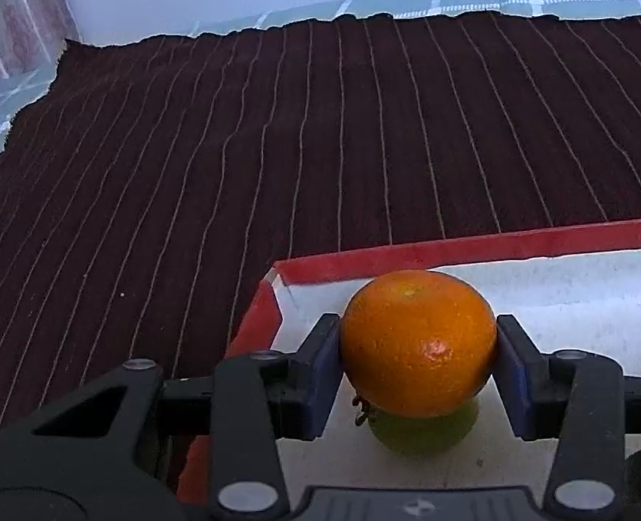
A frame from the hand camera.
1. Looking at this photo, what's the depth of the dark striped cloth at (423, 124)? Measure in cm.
32.1
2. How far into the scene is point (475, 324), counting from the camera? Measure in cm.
13.2
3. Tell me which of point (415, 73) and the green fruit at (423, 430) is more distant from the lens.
point (415, 73)
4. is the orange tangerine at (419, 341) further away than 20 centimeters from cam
No
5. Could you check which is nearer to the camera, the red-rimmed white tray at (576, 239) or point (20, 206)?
red-rimmed white tray at (576, 239)
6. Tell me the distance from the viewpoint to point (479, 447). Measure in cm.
17.7
